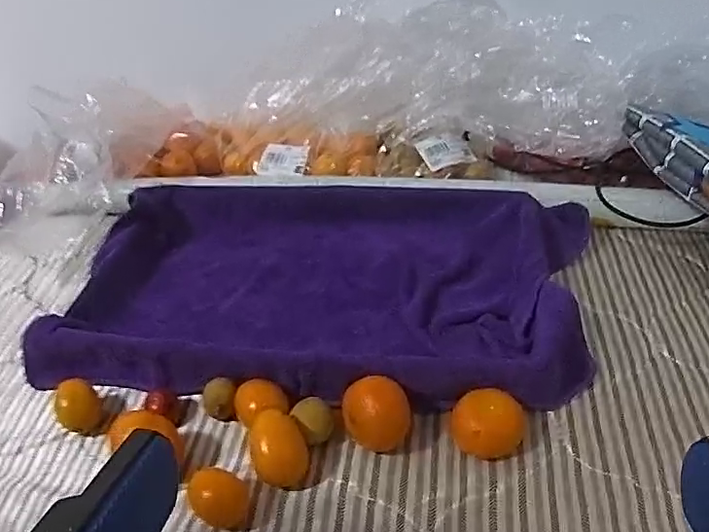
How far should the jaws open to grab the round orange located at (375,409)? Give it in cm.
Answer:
3.8 cm
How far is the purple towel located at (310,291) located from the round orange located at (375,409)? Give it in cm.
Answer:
15.1 cm
